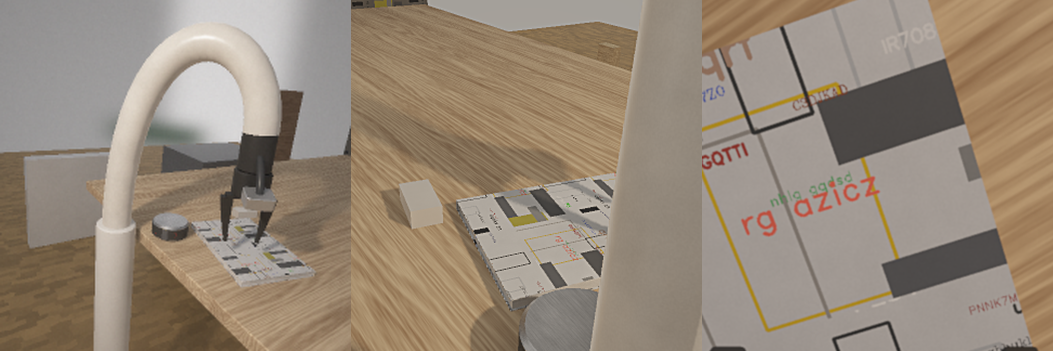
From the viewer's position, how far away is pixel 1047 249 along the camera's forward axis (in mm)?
158

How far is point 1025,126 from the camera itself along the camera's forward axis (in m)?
0.150

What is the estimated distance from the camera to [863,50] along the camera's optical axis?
135 millimetres

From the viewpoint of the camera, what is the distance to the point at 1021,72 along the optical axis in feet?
0.483

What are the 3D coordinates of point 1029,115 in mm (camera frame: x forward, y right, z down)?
(150, 44, -18)

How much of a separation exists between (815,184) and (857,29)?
0.043 m

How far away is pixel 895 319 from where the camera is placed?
15.1cm

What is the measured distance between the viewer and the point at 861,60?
0.444 ft

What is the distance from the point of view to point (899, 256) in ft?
0.480

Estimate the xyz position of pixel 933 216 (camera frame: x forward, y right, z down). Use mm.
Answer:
(144, 16, 11)

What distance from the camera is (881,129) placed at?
139 millimetres

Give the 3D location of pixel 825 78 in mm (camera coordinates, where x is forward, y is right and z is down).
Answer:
(136, -14, -26)

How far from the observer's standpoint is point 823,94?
5.41 inches

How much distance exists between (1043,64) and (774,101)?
0.077 m
